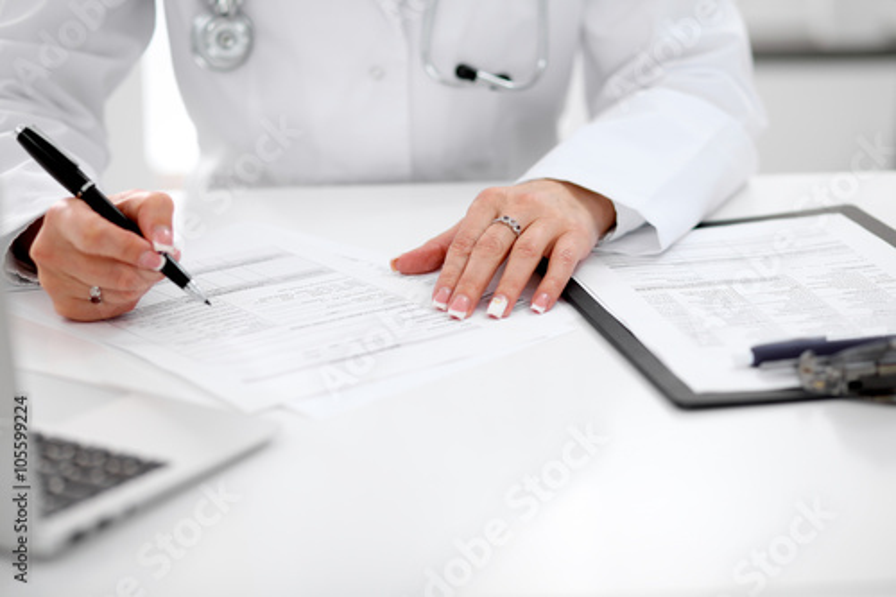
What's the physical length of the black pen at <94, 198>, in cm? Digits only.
13.8
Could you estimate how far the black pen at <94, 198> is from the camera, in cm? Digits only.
73.9
